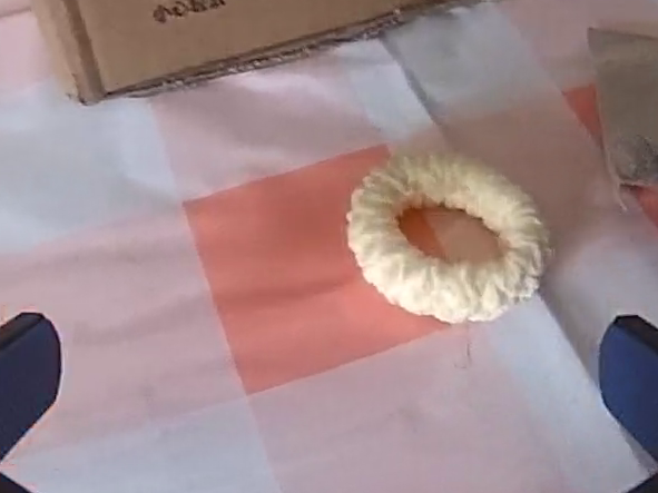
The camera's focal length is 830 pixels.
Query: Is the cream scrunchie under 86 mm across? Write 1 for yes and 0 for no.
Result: 1
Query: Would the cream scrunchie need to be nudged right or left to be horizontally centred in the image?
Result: left
